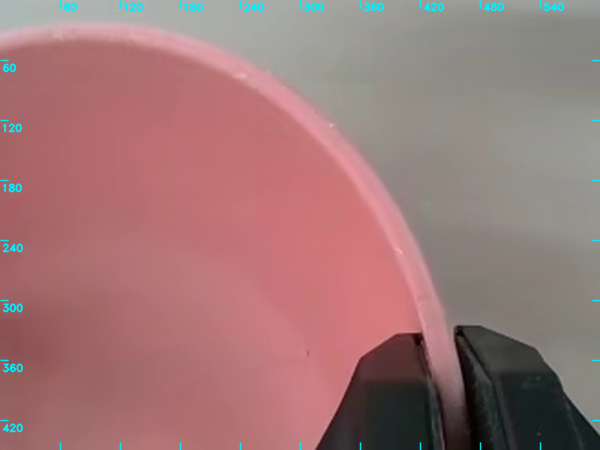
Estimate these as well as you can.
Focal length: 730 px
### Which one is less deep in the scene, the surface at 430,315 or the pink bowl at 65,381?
Of the pink bowl at 65,381 and the surface at 430,315, the one nearer the lens is the surface at 430,315.

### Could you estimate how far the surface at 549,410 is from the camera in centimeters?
In camera coordinates, the surface at 549,410 has a depth of 6.7 centimeters.

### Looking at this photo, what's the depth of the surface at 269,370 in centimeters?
Seen from the camera, the surface at 269,370 lies at a depth of 12.7 centimeters.

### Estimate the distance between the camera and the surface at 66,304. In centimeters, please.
Seen from the camera, the surface at 66,304 lies at a depth of 14.4 centimeters.

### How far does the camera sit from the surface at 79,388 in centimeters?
The surface at 79,388 lies at roughly 14.6 centimeters from the camera.

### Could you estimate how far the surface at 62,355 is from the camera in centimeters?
Seen from the camera, the surface at 62,355 lies at a depth of 14.6 centimeters.

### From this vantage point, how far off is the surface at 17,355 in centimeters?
The estimated depth of the surface at 17,355 from the camera is 14.9 centimeters.

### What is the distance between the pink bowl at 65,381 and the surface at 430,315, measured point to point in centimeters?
The distance of the pink bowl at 65,381 from the surface at 430,315 is about 9.3 centimeters.

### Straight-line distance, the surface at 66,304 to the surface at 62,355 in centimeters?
A string stretched from the surface at 66,304 to the surface at 62,355 would measure 1.1 centimeters.

